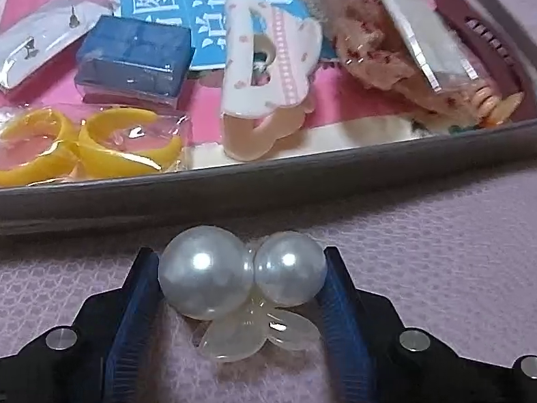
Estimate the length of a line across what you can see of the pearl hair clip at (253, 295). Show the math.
True size: about 3.8 cm
Opposite edges: (162, 290), (311, 299)
Apparent size = sqrt((311 - 162)^2 + (299 - 290)^2) = 149 px
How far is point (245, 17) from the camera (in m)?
0.171
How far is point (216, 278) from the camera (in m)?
0.096
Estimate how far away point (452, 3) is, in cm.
21.7
